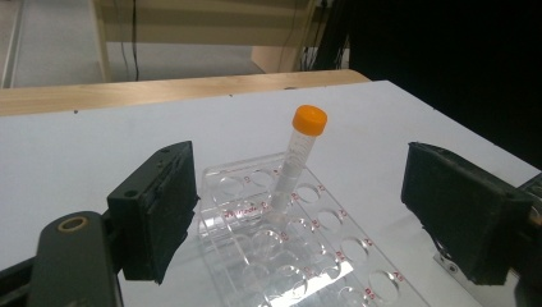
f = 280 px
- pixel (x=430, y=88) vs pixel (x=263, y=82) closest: pixel (x=263, y=82)
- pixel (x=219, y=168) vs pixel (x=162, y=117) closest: pixel (x=219, y=168)
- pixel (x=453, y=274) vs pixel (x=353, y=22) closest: pixel (x=453, y=274)
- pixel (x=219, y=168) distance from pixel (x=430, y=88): 1243 mm
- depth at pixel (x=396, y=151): 402 mm
